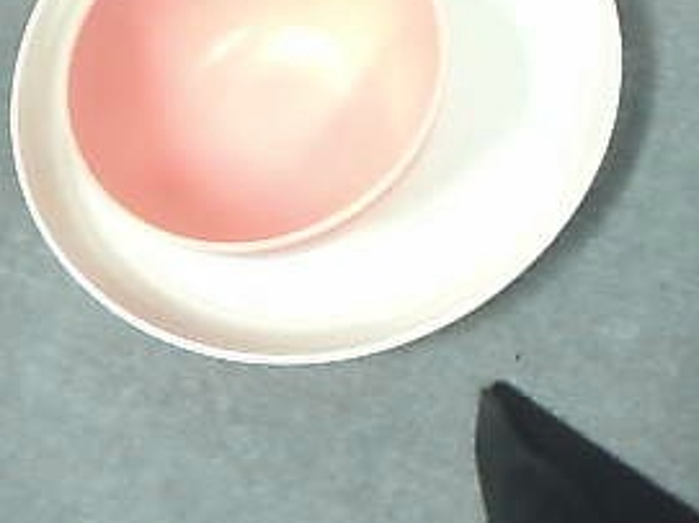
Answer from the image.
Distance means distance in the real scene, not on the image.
<question>Distance between pixel 692,209 and pixel 563,70 please
A rough figure will do.</question>
<answer>6 cm</answer>
<question>how far is pixel 450,37 from pixel 73,258 in real life
A rough figure will do.</question>
<answer>15 cm</answer>
<question>Looking at this photo, what's the depth of pixel 73,258? A rough figure will do.</question>
<answer>38 cm</answer>
<question>Less than 60 cm from the camera: is that where pixel 380,137 is? Return a boolean.</question>
<answer>True</answer>
<question>what depth is pixel 563,70 at
A rough figure will do.</question>
<answer>38 cm</answer>
<question>60 cm: is pixel 488,122 farther than that from the camera? Return a boolean.</question>
<answer>False</answer>
<question>How far does the camera sit from pixel 450,37? A rough figure will do.</question>
<answer>40 cm</answer>
